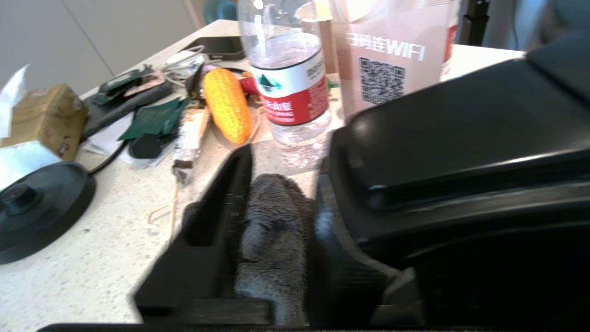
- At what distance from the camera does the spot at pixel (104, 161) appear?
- 15.5 in
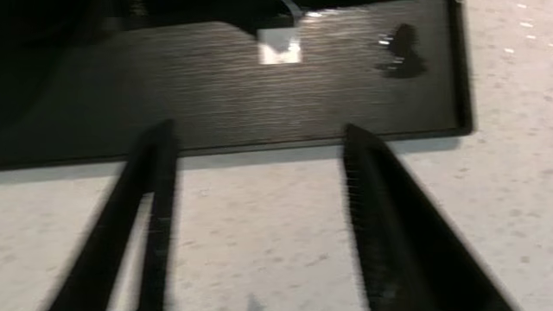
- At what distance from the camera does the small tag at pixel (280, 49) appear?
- 12.5 in
